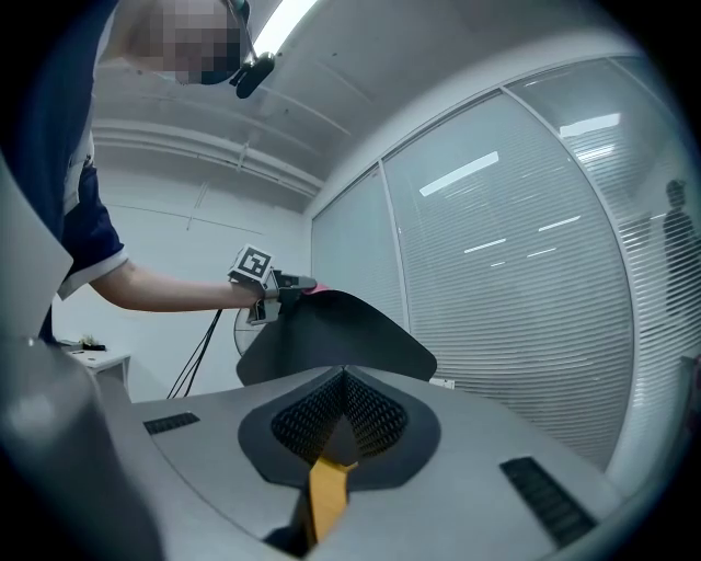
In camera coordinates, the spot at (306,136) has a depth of 1.64 m.
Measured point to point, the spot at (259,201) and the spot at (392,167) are 1.51 m apart.
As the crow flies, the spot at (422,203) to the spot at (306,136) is 1.91 m.
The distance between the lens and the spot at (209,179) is 1.30 m.
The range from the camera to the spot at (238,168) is 1.25 m.
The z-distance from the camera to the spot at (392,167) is 1.02 m.
